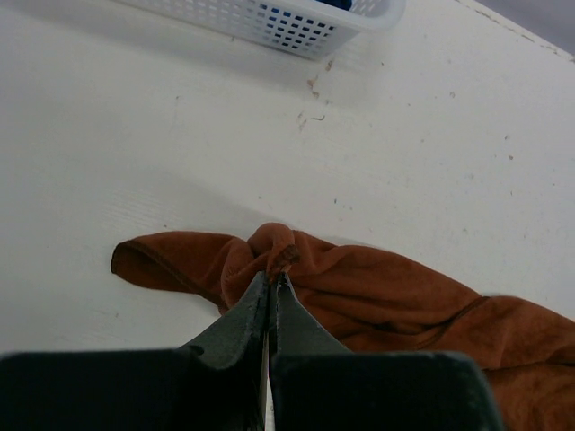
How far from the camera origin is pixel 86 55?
12.52 inches

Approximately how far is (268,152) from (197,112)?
3.05 inches

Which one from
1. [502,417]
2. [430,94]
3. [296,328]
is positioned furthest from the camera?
[430,94]

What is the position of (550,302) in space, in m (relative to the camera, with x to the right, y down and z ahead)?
(0.303, 0.099, 0.407)

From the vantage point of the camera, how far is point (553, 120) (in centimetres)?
46.9

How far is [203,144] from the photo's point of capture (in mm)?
332

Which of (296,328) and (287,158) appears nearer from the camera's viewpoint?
(296,328)

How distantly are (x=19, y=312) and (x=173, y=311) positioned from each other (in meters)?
0.11

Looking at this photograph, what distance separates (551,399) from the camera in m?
0.36

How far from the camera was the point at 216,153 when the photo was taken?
0.33 m

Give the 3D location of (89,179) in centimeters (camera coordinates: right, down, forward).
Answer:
(-17.5, -3.4, 29.9)

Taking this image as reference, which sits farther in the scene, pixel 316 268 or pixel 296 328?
pixel 316 268

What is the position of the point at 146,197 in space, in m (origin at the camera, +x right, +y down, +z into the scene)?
(-0.129, -0.018, 0.308)

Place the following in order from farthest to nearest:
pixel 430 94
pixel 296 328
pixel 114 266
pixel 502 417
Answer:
pixel 430 94
pixel 502 417
pixel 114 266
pixel 296 328

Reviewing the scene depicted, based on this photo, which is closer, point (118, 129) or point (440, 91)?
point (118, 129)

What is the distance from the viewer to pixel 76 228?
0.29m

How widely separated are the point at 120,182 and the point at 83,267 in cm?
7.7

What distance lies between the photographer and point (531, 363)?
0.36 metres

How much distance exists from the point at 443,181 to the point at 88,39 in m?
0.39

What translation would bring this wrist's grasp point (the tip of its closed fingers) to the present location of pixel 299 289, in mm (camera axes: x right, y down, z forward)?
(14, 39, 167)

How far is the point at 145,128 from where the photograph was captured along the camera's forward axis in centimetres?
32.0

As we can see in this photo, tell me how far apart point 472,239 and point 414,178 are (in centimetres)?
9.6

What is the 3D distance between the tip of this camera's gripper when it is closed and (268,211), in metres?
0.19

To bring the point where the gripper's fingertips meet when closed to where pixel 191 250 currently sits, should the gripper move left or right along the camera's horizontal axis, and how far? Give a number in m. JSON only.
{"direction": "left", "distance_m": 0.076}

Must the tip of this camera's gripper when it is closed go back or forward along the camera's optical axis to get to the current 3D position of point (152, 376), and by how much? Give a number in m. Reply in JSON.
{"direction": "back", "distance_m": 0.116}

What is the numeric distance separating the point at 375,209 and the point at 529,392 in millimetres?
249

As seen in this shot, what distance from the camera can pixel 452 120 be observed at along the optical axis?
1.378 feet
